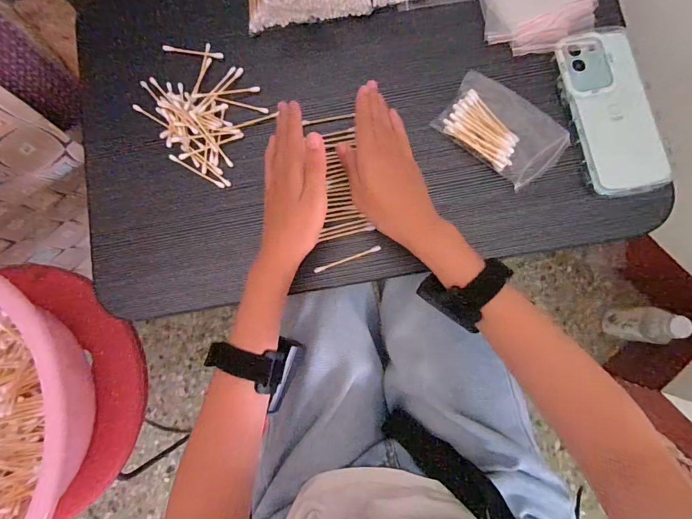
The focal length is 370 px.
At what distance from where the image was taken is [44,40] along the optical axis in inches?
19.45

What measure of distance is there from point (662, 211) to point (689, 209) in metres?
0.35

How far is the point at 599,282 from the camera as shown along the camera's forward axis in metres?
0.81

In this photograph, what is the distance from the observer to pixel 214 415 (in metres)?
0.31

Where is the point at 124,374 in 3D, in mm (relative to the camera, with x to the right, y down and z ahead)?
(-264, 137, 442)

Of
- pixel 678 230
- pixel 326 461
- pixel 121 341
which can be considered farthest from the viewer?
pixel 678 230

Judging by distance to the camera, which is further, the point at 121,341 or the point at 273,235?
the point at 121,341

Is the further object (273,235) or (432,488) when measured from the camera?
(432,488)

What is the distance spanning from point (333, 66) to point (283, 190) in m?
0.22

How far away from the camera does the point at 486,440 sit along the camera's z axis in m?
0.39

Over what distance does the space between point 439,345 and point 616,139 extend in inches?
10.53

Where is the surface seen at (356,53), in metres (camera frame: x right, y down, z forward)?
(0.013, -0.252, 0.455)

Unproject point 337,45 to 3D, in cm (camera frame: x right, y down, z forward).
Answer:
(-1.0, -25.8, 44.9)

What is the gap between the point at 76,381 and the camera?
41.7 cm

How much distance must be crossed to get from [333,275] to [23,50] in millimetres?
426

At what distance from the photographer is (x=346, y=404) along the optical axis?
399 millimetres

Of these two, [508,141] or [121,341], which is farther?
[121,341]

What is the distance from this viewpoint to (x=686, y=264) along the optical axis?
633 mm

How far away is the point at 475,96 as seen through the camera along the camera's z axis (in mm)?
372

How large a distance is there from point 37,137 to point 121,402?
1.148ft

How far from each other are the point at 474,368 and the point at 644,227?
0.724 feet

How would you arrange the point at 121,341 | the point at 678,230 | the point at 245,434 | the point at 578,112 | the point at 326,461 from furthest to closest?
the point at 678,230 > the point at 121,341 > the point at 326,461 > the point at 578,112 > the point at 245,434

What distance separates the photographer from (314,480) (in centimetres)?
39.7
